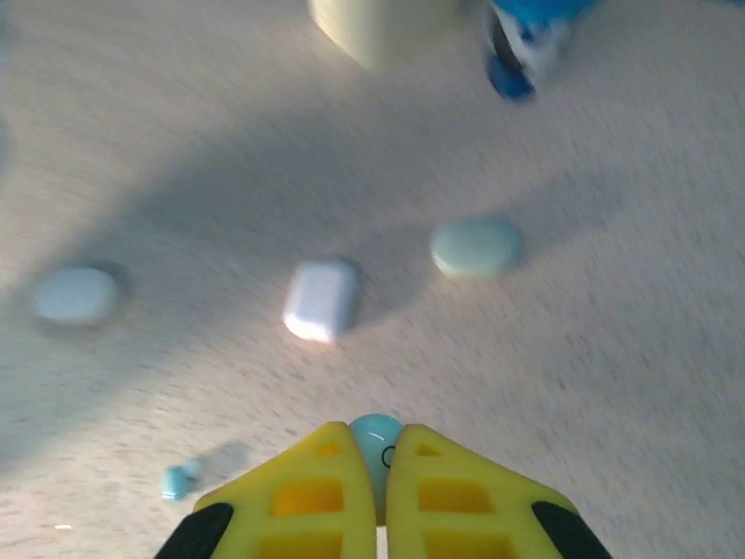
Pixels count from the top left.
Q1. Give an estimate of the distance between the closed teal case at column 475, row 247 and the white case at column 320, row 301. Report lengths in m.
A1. 0.114 meters

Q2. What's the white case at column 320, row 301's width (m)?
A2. 0.049 meters

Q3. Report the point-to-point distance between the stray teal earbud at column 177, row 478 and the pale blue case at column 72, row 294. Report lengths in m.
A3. 0.158 meters

